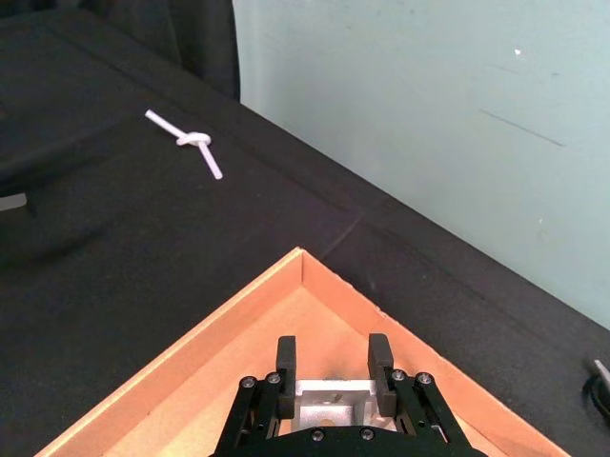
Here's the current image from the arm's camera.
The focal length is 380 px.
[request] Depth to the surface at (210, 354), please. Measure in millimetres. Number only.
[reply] 240
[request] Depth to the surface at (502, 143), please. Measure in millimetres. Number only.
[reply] 553
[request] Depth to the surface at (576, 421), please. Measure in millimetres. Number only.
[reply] 237
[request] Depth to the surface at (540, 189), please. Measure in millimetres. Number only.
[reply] 554
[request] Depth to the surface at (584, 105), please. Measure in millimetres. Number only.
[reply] 459
